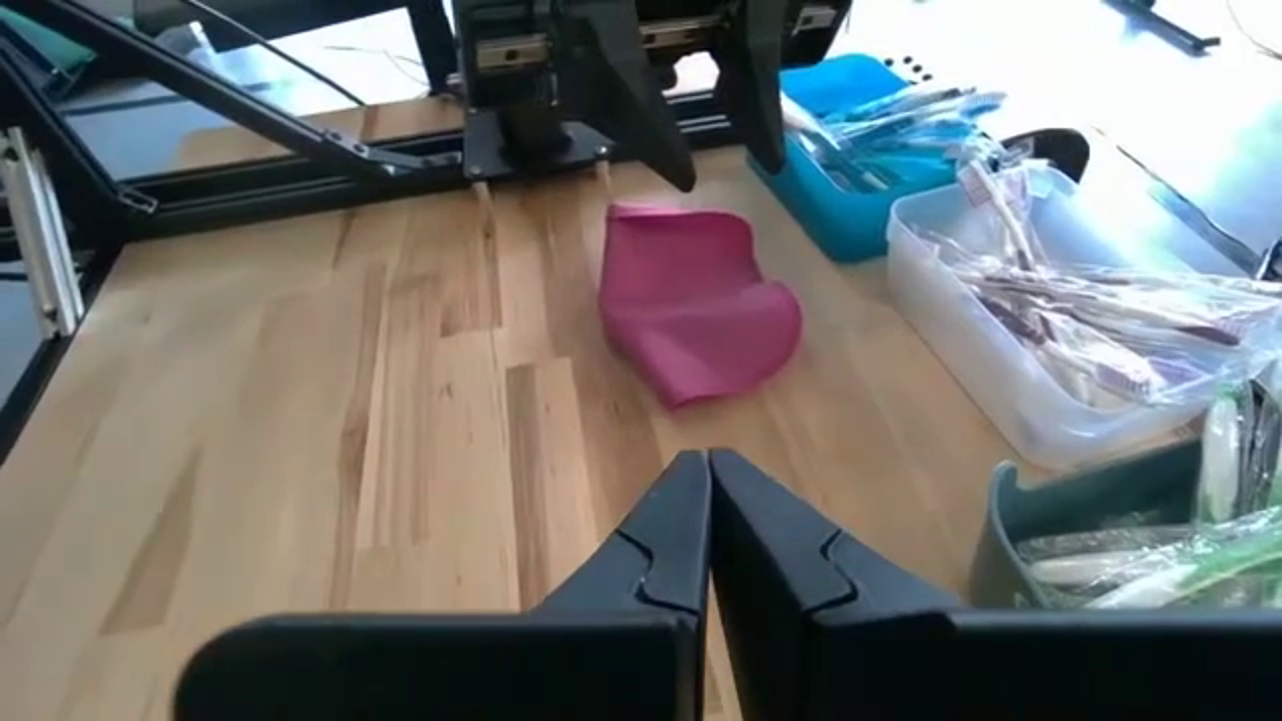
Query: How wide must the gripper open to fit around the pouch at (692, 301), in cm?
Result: 13.5 centimetres
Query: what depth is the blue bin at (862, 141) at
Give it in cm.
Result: 49.8 centimetres
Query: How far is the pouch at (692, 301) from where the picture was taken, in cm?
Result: 43.5 centimetres
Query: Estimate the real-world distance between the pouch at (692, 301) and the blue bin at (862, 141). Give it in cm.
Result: 19.6 centimetres
